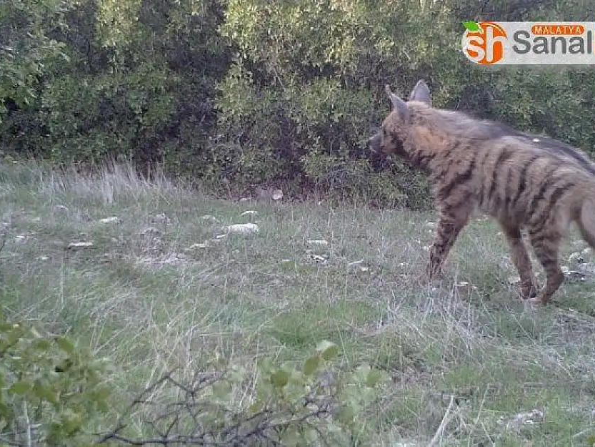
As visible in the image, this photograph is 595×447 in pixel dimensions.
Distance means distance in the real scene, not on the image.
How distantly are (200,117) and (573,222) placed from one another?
680 centimetres

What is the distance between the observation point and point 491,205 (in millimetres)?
6147

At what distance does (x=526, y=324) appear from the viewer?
489 centimetres

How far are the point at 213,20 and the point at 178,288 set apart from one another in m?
6.49

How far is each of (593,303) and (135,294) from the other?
3079 mm

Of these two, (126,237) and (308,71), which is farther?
(308,71)

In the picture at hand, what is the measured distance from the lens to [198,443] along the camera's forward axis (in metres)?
2.41

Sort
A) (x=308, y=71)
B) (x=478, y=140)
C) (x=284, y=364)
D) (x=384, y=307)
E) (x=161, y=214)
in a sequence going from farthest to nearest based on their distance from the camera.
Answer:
(x=308, y=71) > (x=161, y=214) > (x=478, y=140) > (x=384, y=307) > (x=284, y=364)

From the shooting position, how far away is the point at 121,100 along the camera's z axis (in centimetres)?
1086

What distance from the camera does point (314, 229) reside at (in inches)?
296

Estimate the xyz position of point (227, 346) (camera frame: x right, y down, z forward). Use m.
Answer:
(-0.36, 0.63, 4.24)

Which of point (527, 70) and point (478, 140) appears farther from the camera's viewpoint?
point (527, 70)

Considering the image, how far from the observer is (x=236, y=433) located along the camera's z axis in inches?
102

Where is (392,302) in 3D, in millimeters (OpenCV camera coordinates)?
(592, 494, 5137)

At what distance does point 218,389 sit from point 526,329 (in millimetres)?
3002

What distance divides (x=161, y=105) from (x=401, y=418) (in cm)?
801

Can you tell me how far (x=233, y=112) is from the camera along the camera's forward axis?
1010 cm

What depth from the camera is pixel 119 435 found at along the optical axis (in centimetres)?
290

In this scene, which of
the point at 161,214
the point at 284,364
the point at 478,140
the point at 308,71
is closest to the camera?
the point at 284,364

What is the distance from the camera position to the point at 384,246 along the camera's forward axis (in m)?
6.84

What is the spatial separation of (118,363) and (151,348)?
0.19 metres

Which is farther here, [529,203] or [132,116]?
[132,116]

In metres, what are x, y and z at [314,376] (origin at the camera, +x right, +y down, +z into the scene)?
(0.05, 0.45, 2.45)
